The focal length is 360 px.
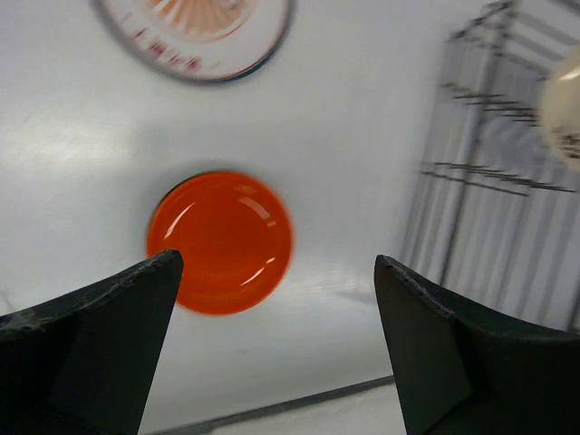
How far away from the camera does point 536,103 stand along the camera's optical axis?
518mm

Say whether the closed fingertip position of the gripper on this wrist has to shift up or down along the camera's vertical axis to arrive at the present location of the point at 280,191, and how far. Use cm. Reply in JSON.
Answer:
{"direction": "up", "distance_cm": 4.5}

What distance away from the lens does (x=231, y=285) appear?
1.281 ft

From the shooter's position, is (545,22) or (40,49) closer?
(40,49)

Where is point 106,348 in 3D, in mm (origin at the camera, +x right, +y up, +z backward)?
(-48, -35, -93)

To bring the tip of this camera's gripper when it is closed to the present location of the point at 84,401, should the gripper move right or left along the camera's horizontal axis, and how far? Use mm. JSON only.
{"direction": "left", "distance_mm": 42}

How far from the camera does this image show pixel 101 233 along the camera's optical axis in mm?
338

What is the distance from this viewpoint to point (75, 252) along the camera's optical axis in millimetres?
333

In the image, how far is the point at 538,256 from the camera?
58.7cm

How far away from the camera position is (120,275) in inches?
4.38

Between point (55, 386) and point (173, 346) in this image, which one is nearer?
point (55, 386)

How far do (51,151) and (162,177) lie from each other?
9.6cm

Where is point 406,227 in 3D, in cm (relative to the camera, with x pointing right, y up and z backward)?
(15.5, -1.3, -47.0)

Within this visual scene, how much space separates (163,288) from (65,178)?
9.83 inches

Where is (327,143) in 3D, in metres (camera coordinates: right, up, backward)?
(0.044, 0.084, -0.409)

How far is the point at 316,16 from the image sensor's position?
1.238 ft

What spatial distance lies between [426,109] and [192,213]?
0.31m

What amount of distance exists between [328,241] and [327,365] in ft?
0.56

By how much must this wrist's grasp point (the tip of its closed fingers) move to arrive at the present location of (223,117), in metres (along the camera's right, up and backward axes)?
(-0.061, 0.117, -0.212)

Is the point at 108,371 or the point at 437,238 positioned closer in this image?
the point at 108,371

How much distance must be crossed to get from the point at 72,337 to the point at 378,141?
40.5cm

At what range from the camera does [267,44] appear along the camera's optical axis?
363 mm

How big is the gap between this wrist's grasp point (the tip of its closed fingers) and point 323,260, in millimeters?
291

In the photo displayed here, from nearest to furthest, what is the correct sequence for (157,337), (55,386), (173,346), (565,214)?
(55,386) < (157,337) < (173,346) < (565,214)

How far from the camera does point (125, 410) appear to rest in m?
0.10

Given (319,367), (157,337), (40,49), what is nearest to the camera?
(157,337)

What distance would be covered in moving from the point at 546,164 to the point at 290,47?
0.45m
